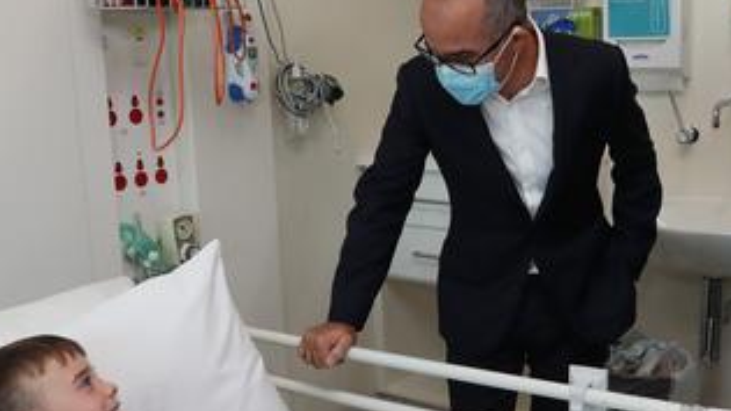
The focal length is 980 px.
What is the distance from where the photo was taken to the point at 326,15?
302 centimetres

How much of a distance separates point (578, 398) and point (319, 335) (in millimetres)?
478

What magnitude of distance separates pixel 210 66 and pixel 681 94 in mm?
1426

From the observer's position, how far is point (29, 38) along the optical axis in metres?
2.23

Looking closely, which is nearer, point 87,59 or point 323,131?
point 87,59

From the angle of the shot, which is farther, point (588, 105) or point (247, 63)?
point (247, 63)

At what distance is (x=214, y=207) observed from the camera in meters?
2.67

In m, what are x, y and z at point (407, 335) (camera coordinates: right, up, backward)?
(0.15, -0.46, -3.47)

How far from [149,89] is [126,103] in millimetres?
70

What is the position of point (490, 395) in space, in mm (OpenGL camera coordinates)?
(241, -366, -1854)

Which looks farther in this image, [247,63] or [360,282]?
[247,63]

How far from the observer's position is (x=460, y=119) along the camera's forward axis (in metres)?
1.79

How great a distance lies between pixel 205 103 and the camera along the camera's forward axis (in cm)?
262

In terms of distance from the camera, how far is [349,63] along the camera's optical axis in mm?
3128

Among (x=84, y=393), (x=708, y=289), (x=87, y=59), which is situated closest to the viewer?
(x=84, y=393)

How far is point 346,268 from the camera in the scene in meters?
1.85

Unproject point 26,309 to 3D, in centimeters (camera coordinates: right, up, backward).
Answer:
(-59, -19, -180)

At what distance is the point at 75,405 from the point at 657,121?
2.15m

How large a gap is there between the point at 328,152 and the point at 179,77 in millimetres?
693

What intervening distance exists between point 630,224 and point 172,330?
2.87ft

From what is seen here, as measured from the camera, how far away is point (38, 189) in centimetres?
227

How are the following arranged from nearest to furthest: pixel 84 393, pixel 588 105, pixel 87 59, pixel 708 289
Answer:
pixel 84 393, pixel 588 105, pixel 87 59, pixel 708 289

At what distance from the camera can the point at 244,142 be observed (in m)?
2.74
